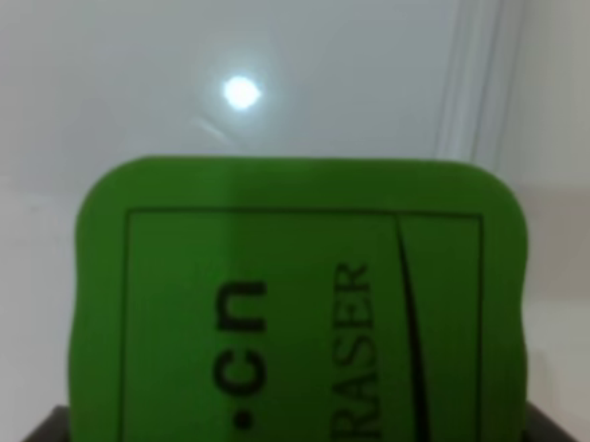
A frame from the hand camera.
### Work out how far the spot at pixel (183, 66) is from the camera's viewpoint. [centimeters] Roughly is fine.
25 centimeters

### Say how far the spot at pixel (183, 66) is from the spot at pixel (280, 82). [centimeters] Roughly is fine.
3 centimeters

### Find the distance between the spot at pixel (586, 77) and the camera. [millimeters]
250 millimeters

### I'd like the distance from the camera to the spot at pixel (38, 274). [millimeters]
252 millimeters

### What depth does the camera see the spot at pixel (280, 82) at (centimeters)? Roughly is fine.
25 centimeters

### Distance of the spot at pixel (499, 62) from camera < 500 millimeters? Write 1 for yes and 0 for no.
1

